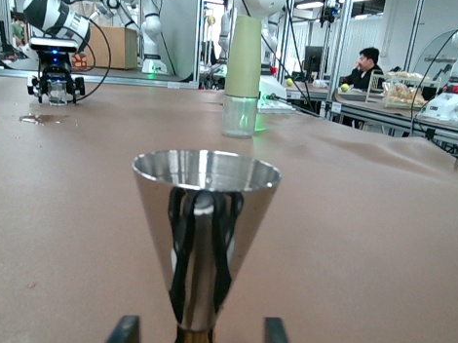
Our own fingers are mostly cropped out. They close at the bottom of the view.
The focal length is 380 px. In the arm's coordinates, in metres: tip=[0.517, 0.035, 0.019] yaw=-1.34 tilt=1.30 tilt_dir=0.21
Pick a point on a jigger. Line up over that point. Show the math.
Jigger: pixel (203, 247)
Going straight down, the gripper lands at: (201, 334)
Offset right in the picture ≈ 0.000 m
Offset up in the picture ≈ -0.028 m, after correcting for the viewing angle (in raw pixels, the point is above the landing spot)
Picture right, in the arm's axes = (cos(yaw), sin(yaw)) = (cos(-1.34), sin(-1.34)) = (0.229, -0.973)
Picture up, in the arm's axes = (-sin(yaw), cos(yaw)) = (0.973, 0.229)
Move = offset right * picture right + offset up * picture up = 0.000 * (0.229, -0.973) + (-0.028) * (0.973, 0.229) = (-0.027, -0.006) m
New position = tip + move = (0.517, 0.035) + (-0.027, -0.006) = (0.490, 0.029) m
Distance to move = sqrt((-0.027)^2 + (-0.006)^2) = 0.028 m
Lined up before the move (within 0.02 m)? 0.028 >= 0.02, so no
